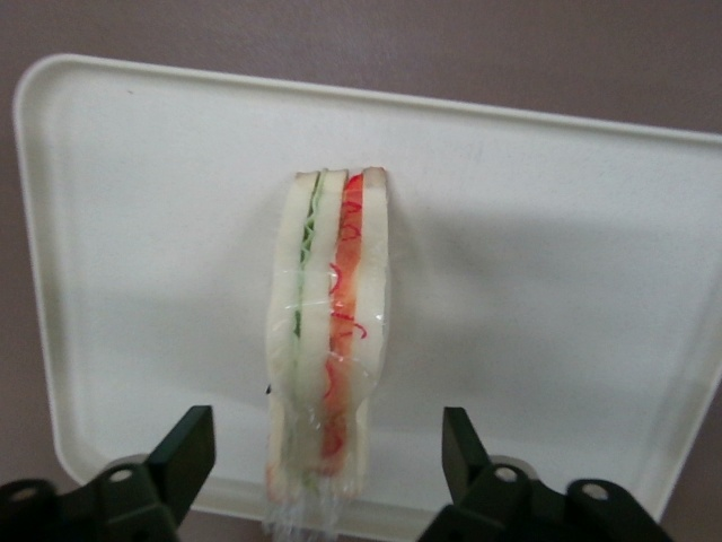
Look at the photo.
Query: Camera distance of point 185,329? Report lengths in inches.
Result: 10.2 inches
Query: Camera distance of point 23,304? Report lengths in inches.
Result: 10.4 inches
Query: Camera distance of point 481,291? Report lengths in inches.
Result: 9.3 inches
